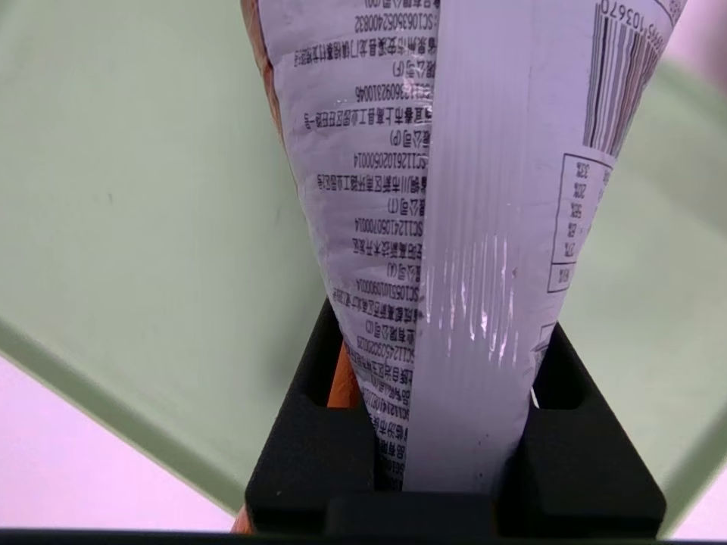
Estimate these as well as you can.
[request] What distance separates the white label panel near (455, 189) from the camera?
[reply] 6.2 centimeters or so.
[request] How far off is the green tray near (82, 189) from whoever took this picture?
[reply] Somewhere near 23.2 centimeters.
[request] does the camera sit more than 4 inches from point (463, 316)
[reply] no
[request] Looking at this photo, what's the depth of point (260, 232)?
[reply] It's about 22.5 centimeters away.
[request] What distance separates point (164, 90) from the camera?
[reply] About 22.6 centimeters.
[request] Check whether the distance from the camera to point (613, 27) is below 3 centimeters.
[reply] no
